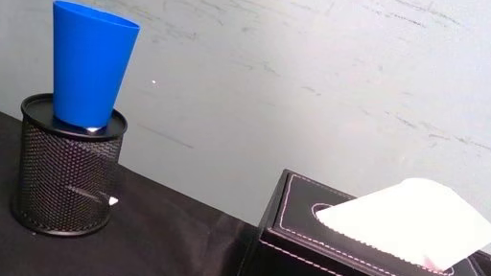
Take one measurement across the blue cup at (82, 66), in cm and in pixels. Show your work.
Actual span ≈ 5.1 cm
Endpoints: (53, 57), (122, 79)
Span in the image = sqrt((122 - 53)^2 + (79 - 57)^2) = 72 px
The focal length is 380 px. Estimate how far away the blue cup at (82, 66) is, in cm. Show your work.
Depth = focal length * actual span / span in the image = 380 * 5.1 / 72 = 26.9 cm
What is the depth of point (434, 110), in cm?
55.6
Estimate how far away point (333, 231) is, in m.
0.273
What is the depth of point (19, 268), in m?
0.279
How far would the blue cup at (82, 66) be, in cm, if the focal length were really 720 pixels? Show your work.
Depth = focal length * actual span / span in the image = 720 * 5.1 / 72 = 51.0 cm
